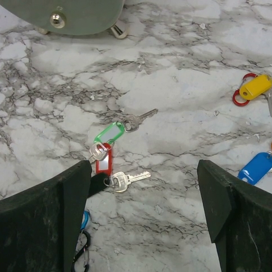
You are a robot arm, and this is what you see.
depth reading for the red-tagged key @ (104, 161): 30 cm.
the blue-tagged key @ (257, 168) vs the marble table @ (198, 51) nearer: The blue-tagged key.
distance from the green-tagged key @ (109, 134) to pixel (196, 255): 19 cm.
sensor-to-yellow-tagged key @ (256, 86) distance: 27 cm.
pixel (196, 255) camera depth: 24 cm.
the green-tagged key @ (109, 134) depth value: 32 cm.
